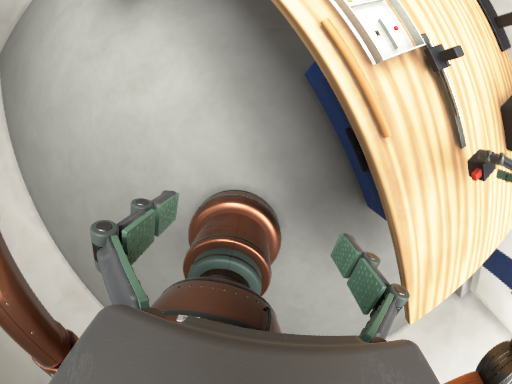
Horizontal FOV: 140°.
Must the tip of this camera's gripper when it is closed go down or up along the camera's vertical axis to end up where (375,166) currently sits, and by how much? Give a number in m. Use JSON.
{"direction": "up", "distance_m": 0.086}

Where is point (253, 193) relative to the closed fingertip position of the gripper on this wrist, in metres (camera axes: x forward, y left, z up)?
(1.004, 0.017, 0.021)

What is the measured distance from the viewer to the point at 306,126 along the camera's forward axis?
1.092 m

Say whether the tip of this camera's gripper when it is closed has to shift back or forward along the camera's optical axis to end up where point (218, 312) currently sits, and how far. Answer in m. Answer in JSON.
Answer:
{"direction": "forward", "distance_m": 0.216}

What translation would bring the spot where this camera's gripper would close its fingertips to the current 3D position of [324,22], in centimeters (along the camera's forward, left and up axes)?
(14.3, -13.6, 37.2)

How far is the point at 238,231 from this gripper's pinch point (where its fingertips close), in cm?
69.1

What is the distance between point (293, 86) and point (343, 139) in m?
0.396

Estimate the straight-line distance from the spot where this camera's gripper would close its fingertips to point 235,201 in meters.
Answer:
0.861

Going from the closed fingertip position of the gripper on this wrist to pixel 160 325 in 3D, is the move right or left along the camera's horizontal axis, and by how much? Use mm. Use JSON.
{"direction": "left", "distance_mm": 23}

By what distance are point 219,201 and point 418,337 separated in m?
2.449

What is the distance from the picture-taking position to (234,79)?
1.026 meters

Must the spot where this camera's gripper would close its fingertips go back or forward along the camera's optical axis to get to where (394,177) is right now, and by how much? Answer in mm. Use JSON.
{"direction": "forward", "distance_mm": 247}

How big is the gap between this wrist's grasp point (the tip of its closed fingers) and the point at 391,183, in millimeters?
405

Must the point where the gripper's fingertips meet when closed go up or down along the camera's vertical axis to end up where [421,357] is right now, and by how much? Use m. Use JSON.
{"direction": "down", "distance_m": 0.019}

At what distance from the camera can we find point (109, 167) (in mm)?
1166

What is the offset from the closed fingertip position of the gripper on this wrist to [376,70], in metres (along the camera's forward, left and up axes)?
(0.182, -0.260, 0.294)

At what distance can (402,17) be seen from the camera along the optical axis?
28.0cm

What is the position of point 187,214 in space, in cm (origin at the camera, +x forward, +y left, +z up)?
(124.3, 42.3, -13.9)

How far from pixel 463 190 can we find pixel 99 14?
2.284 metres

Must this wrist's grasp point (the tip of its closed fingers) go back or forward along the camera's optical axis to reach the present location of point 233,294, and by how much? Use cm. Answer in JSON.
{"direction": "forward", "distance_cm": 31.0}
